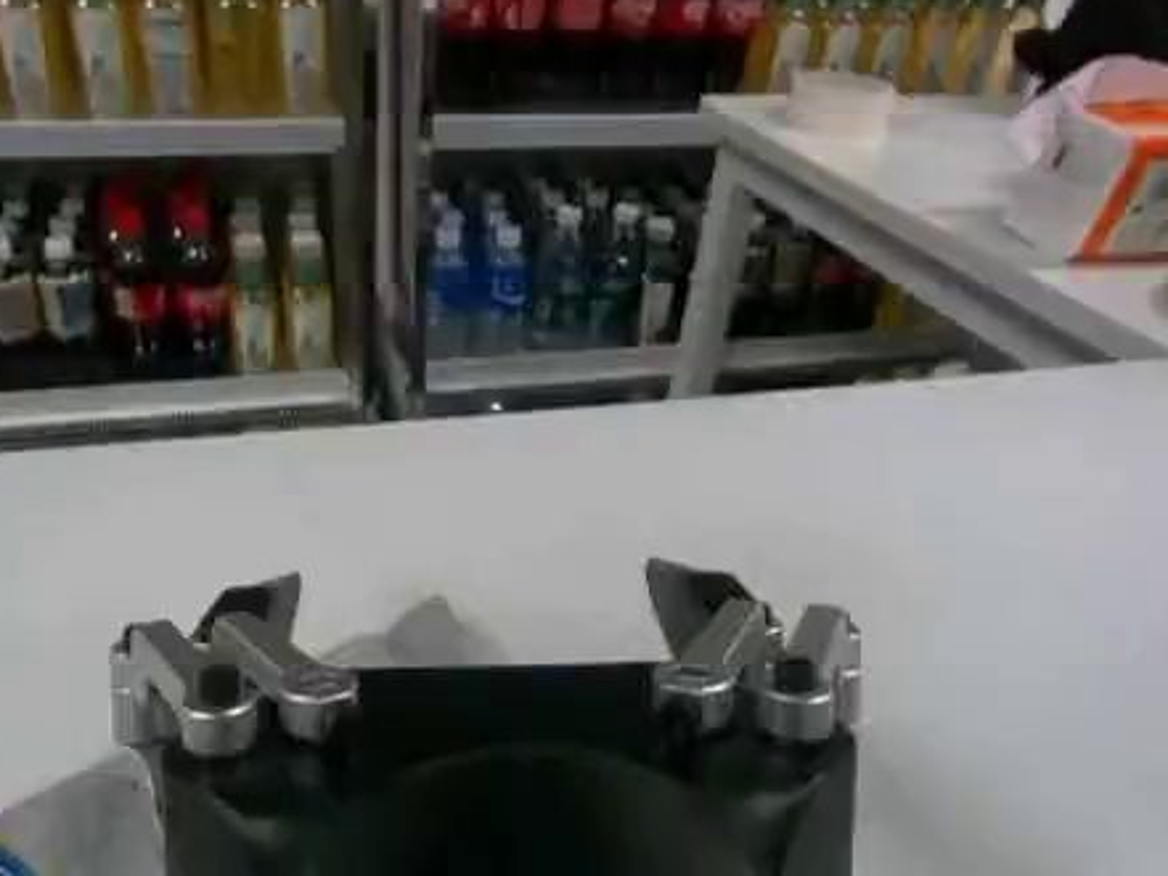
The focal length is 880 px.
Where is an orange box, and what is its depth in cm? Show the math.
Location: (1150, 181)
Endpoints: (1150, 101), (1150, 258)
Span in pixels = 258 − 101 = 157 px
Real span ≈ 10.3 cm
Distance = focal length × real span / span in pixels = 880 × 10.3 / 157 = 57.7 cm
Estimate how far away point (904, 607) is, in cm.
29.0
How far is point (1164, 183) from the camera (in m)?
0.558
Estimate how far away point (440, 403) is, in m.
1.157
